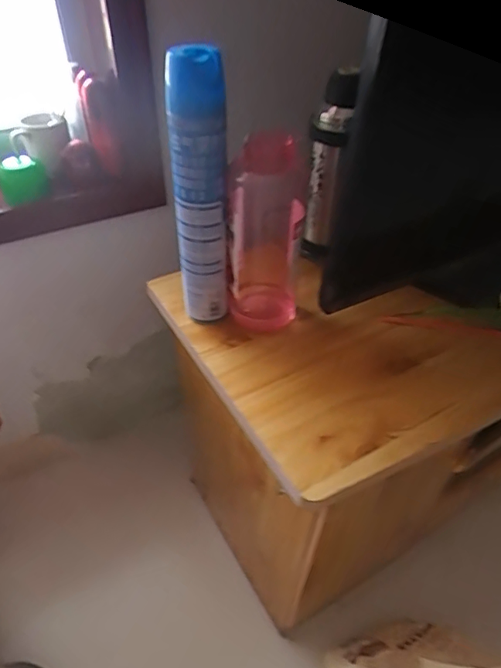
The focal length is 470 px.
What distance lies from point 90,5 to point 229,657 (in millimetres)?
1382

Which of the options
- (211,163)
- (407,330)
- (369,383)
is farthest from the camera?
(407,330)

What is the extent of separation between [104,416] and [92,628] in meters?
0.537

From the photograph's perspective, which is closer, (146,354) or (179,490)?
(146,354)

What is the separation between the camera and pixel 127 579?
121.3 centimetres

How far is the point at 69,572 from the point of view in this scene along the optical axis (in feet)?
3.995

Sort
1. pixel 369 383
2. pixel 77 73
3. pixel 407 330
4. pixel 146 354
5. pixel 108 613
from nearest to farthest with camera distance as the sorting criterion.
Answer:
pixel 369 383 < pixel 407 330 < pixel 77 73 < pixel 146 354 < pixel 108 613

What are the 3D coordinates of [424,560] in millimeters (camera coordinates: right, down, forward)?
(403, 526, 1095)

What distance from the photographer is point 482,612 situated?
3.304ft

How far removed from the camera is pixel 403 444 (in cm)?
54.3

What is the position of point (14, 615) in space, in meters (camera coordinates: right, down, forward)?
(-0.588, 0.699, 1.172)

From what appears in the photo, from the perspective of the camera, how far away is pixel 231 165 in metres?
0.545

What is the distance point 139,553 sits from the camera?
4.011ft

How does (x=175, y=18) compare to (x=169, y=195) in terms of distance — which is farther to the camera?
(x=169, y=195)

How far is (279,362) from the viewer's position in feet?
2.147

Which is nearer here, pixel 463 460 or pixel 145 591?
pixel 463 460

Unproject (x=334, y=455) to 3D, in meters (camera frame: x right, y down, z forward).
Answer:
(0.094, 0.137, 0.530)

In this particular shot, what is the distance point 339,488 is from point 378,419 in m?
0.107

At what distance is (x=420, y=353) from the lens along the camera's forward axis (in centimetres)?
67.6

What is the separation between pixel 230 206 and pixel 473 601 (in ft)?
3.272

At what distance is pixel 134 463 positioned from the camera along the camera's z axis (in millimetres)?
1224

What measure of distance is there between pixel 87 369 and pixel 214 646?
740 mm

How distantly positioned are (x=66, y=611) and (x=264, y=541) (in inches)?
26.03
